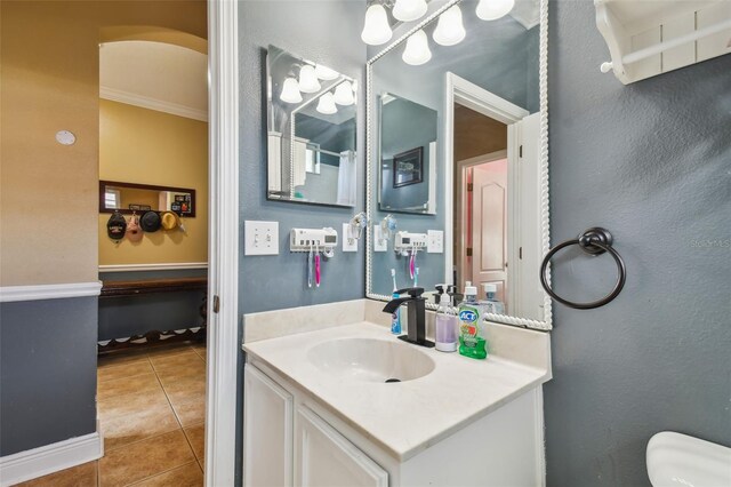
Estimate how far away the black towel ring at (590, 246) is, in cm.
77.5
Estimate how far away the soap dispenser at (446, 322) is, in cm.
102.1
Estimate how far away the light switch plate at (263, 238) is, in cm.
117.5
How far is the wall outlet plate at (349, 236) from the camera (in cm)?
141.4
